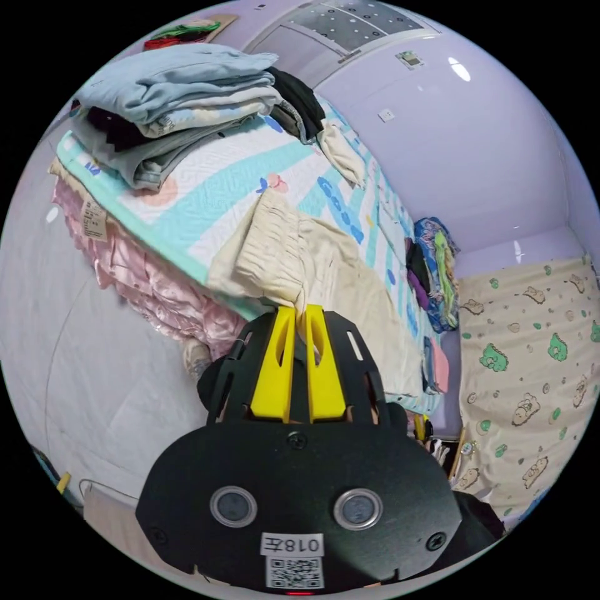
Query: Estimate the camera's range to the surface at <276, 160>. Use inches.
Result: 15.1 inches
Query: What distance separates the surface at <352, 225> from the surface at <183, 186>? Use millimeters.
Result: 586 millimeters
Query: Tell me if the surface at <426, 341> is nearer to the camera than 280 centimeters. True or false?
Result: True
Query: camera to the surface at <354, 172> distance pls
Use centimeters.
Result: 66.0 centimeters
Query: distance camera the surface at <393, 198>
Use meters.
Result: 1.362 meters
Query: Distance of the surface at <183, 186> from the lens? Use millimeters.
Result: 220 millimeters
